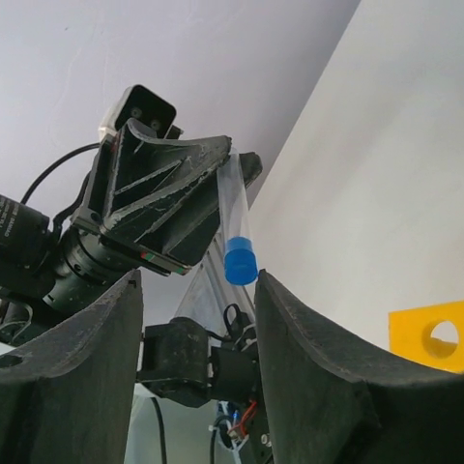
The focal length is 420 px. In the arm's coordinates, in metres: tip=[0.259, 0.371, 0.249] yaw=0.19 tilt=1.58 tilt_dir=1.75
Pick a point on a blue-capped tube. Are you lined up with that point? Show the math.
Blue-capped tube: at (241, 260)
Going straight down, the gripper lands at: (233, 288)
Offset right in the image ≈ 0.006 m
Offset up in the image ≈ 0.008 m
Image right, in the arm's axes = (cos(yaw), sin(yaw)) = (cos(0.19), sin(0.19)) = (0.982, 0.189)
Image up, in the arm's axes = (-sin(yaw), cos(yaw)) = (-0.189, 0.982)
Move = offset right × image right + offset up × image up = 0.006 × (0.982, 0.189) + 0.008 × (-0.189, 0.982) = (0.004, 0.009) m
Target = tip + move = (0.259, 0.371) + (0.004, 0.009) = (0.263, 0.380) m
Distance to move = √(0.004² + 0.009²) = 0.010 m
Lined up (within 0.02 m)? 0.010 < 0.02, so yes
